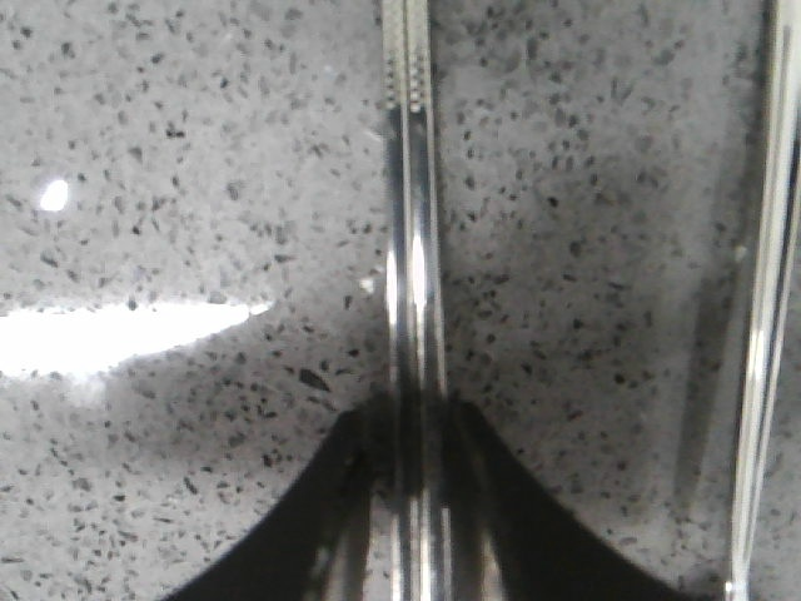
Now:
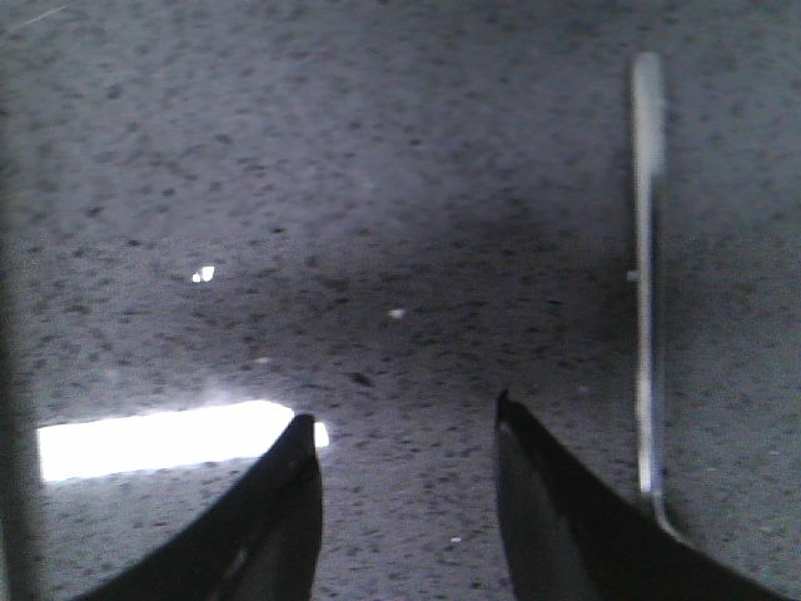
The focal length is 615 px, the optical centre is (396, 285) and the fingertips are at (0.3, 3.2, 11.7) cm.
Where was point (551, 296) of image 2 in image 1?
[613, 275]
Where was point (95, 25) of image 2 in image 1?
out of view
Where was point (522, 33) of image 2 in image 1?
out of view
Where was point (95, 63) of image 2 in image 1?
out of view
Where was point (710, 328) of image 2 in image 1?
out of view
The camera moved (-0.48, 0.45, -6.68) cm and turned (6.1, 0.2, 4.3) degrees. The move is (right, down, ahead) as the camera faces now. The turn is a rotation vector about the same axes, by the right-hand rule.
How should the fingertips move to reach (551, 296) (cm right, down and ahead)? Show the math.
Same point in image 1: (613, 275)
Lens distortion: small
Corrected for the turn = (613, 275) rotated by (-6.1, -0.2, -4.3) degrees = (612, 324)
Parallax in x = 612 - 551 = 61 px
Pixels from centre = 612 - 396 = 216 px
Depth = (focal length · move right - pixels from centre · move ahead) / parallax = (615 · (-0.48) - 216 · (-6.68)) / 61 = (-295.2 - (-1442.88)) / 61 = 1147.68 / 61 = 18.8 cm
Right of the camera = (x - centre x) · depth / focal length = (551 - 396) · 18.8 / 615 = 4.7 cm
Down from the camera = (y - centre y) · depth / focal length = (296 - 285) · 18.8 / 615 = 0.3 cm
From the fingertips = (right, down, depth) - fingertips = (4.7, 0.3, 18.8) - (0.3, 3.2, 11.7) = (4.4, -2.9, 7.1) cm
Would closing now pinch that exact spot? no
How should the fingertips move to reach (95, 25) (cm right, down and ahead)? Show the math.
Same point in image 1: out of view, so can't triangulate
Depth by eye ≈ 17.6 cm
Right of the camera = (x - centre x) · depth / focal length = (95 - 396) · 17.6 / 615 = -8.6 cm
Down from the camera = (y - centre y) · depth / focal length = (25 - 285) · 17.6 / 615 = -7.4 cm
From the fingertips = (right, down, depth) - fingertips = (-8.6, -7.4, 17.6) - (0.3, 3.2, 11.7) = (-8.9, -10.6, 5.9) cm
Would closing now pinch that exact spot? no
